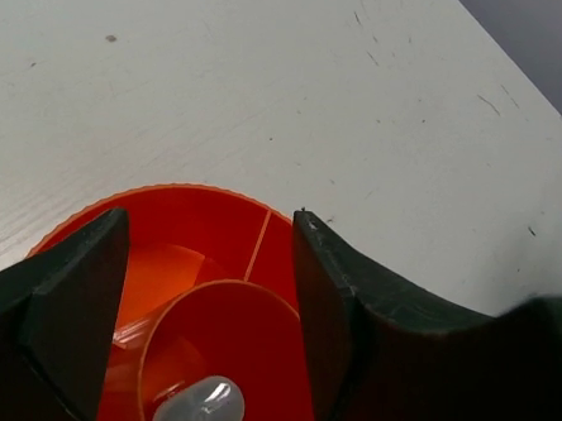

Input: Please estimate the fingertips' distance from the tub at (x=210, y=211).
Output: 5.7 cm
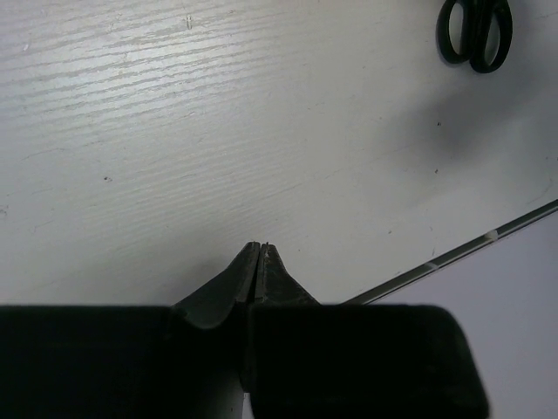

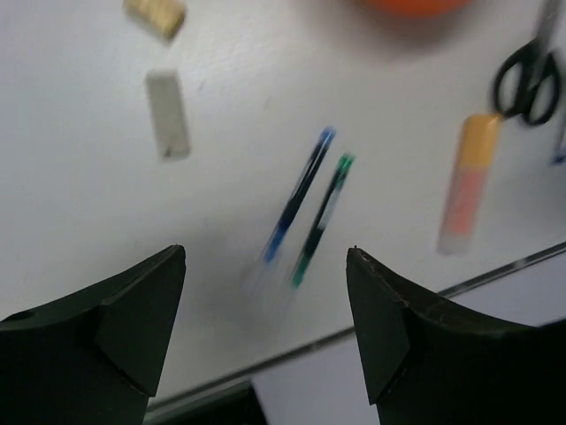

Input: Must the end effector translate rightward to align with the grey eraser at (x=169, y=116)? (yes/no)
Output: no
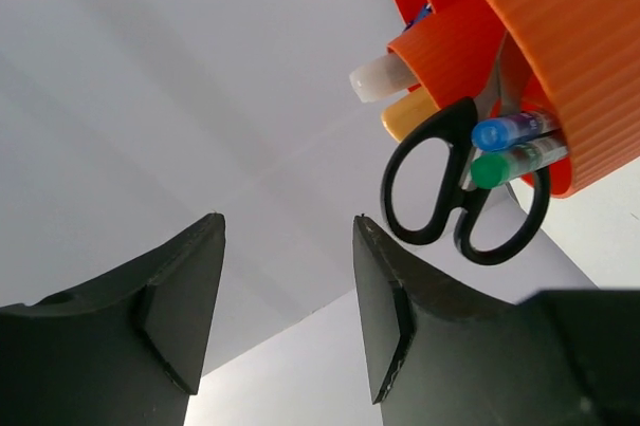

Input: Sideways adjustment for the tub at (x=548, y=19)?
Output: right: 8.0 cm
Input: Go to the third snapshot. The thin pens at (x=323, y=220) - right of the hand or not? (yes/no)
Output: yes
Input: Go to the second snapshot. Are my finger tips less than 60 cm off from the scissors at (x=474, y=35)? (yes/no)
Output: yes
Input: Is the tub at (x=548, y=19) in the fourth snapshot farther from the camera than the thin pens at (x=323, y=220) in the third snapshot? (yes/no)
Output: no
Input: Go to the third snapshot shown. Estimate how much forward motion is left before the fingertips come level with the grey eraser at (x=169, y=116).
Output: 12.9 cm
